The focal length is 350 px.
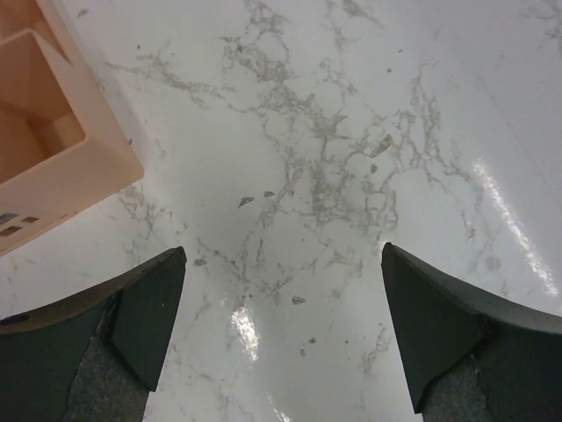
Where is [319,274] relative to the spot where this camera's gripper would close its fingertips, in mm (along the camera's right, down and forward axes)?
(29, 32, 131)

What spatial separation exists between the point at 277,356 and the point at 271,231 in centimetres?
9.9

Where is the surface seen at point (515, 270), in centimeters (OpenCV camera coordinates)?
(19.2, 4.9, 28.5)

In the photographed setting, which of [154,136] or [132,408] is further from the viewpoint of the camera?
[154,136]

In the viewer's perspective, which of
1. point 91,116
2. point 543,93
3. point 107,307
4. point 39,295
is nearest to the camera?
point 107,307

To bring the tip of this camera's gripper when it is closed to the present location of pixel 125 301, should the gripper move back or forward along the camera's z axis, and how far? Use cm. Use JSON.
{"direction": "back", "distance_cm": 5.5}

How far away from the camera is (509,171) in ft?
0.973

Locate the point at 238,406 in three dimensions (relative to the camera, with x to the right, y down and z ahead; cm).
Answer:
(-3.7, 15.1, 26.5)

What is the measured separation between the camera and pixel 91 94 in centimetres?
25.8

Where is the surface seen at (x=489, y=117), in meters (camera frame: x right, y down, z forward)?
(0.181, -0.084, 0.303)

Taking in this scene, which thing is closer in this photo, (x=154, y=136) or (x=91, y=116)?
(x=91, y=116)

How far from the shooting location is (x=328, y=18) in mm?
313

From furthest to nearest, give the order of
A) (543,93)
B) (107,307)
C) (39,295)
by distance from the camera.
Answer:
1. (543,93)
2. (39,295)
3. (107,307)

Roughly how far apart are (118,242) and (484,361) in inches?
10.79

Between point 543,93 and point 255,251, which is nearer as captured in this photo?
point 255,251

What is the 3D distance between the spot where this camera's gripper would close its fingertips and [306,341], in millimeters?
151

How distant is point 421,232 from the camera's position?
11.31 inches

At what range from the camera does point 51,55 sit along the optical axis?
0.215 m

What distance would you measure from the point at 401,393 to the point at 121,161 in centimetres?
27.7

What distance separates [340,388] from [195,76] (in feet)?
0.941

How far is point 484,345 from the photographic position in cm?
7.3

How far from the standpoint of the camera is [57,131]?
0.289 metres

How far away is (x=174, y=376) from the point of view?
0.267 m

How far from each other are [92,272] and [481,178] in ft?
1.099

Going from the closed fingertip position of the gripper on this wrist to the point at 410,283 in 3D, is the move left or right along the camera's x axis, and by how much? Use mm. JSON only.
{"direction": "right", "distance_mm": 44}

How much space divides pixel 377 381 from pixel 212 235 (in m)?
0.175

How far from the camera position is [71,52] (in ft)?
0.891
